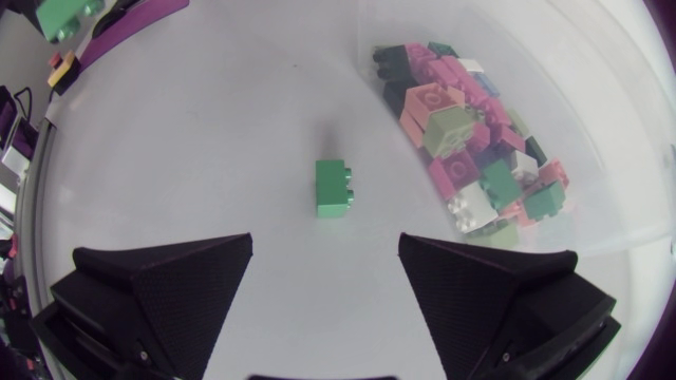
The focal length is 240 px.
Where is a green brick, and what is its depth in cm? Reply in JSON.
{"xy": [334, 194], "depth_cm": 15.0}
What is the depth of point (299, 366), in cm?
12.9
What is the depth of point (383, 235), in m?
0.17
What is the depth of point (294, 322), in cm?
14.3
